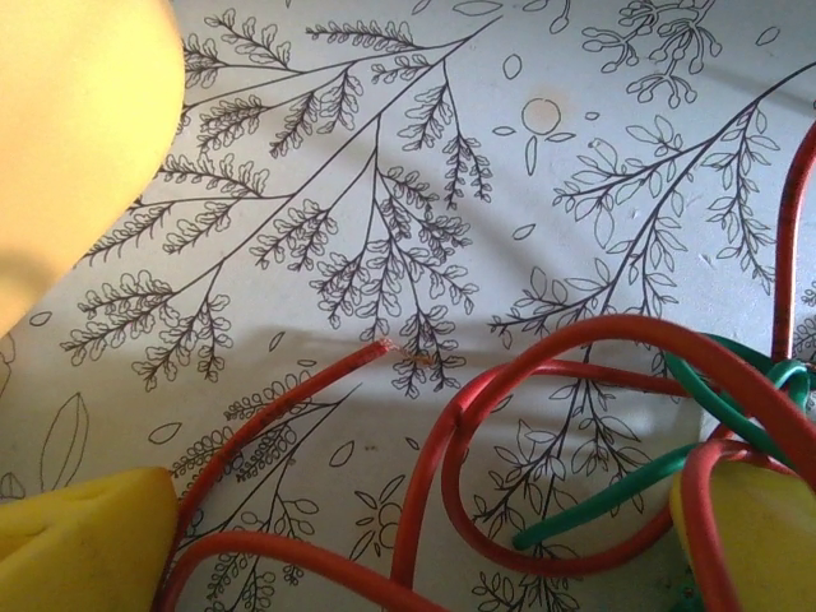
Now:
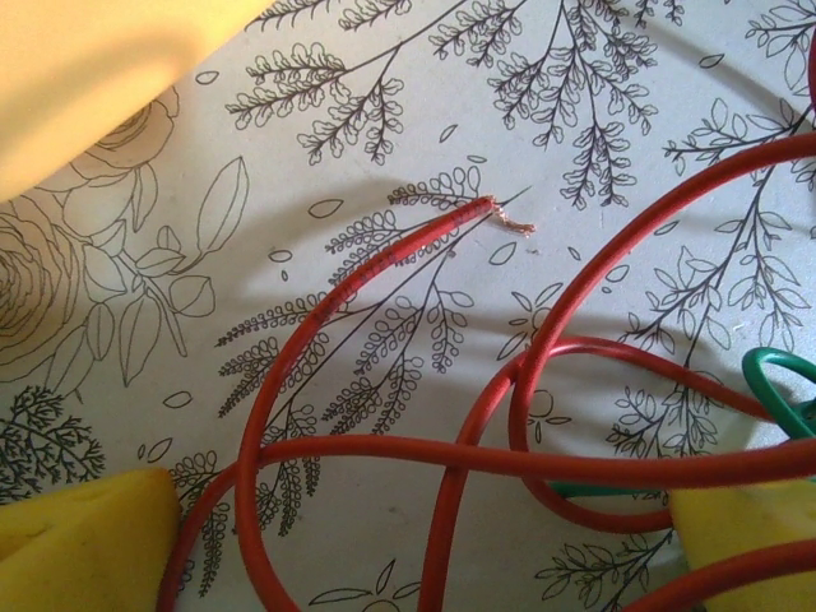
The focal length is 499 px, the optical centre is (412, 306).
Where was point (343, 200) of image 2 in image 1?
[181, 423]
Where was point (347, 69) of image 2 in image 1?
[174, 292]
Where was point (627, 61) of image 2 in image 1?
[443, 244]
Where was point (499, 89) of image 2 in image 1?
[321, 290]
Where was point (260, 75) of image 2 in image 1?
[92, 309]
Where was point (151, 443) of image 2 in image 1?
out of view
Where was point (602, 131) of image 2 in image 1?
[426, 317]
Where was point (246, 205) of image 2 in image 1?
[87, 442]
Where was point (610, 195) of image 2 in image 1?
[441, 379]
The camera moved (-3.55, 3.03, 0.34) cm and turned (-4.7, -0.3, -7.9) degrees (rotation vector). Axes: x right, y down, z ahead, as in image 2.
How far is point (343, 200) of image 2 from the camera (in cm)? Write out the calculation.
Match in image 1: (181, 423)
Lens distortion: small
With the camera's turn undone = (181, 423) rotated by (4.7, 0.3, 7.9) degrees = (176, 348)
Shift in x = 176 − 343 = -167 px
Pixels from centre = 176 − 412 = -236 px
Depth = (focal length × move right − pixels from centre × move ahead) / shift = (499 × (-3.55) − (-236) × 0.34) / (-167) = (-1771.45 − (-80.24)) / (-167) = -1691.21 / (-167) = 10.1 cm
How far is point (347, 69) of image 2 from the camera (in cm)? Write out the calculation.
Match in image 1: (174, 292)
Lens distortion: small
With the camera's turn undone = (174, 292) rotated by (4.7, 0.3, 7.9) degrees = (182, 218)
Shift in x = 182 − 347 = -165 px
Pixels from centre = 182 − 412 = -230 px
Depth = (focal length × move right − pixels from centre × move ahead) / shift = (499 × (-3.55) − (-230) × 0.34) / (-165) = (-1771.45 − (-78.2)) / (-165) = -1693.25 / (-165) = 10.3 cm
